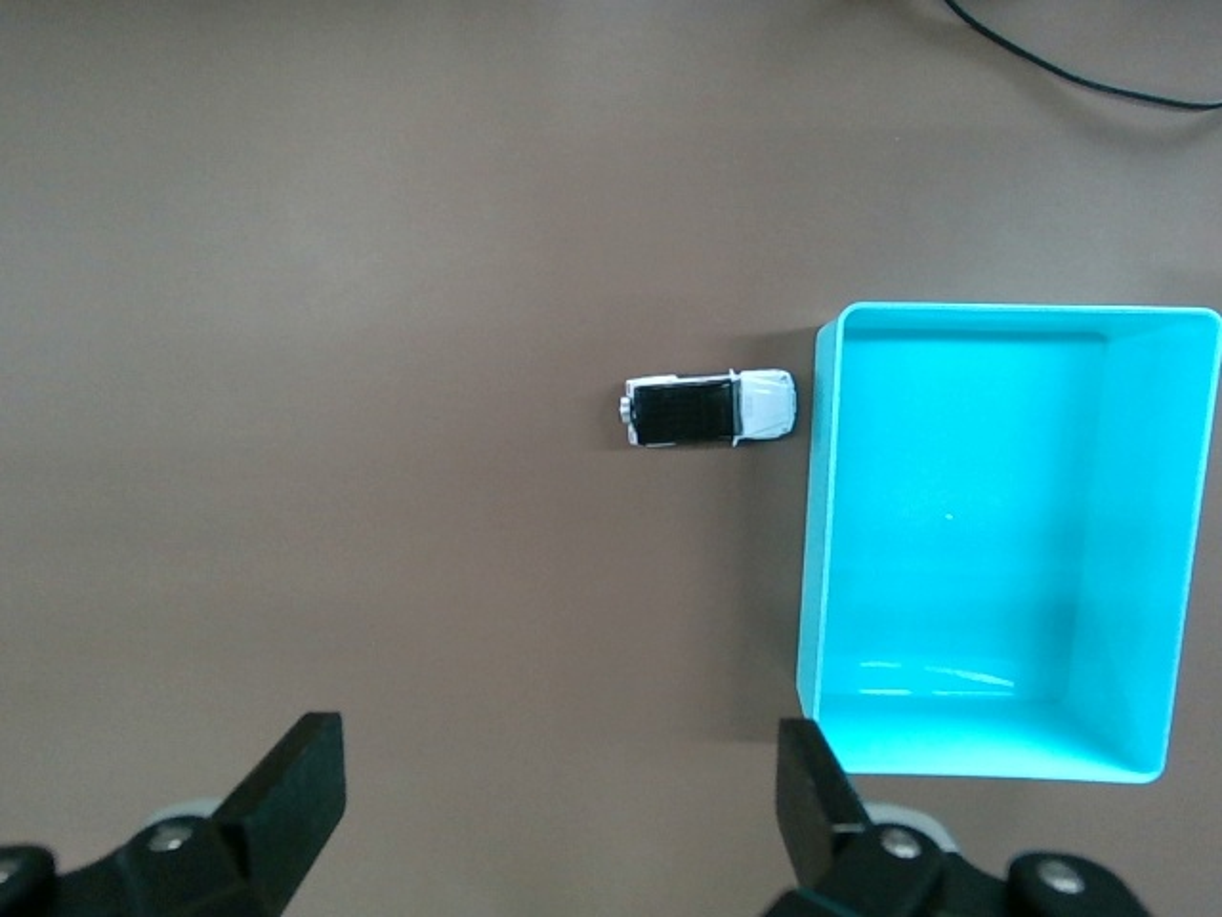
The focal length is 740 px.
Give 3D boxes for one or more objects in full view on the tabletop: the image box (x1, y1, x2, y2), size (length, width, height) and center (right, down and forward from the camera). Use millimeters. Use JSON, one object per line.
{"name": "white toy car", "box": [619, 369, 796, 447], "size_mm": [127, 52, 44], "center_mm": [73, -39, 554]}

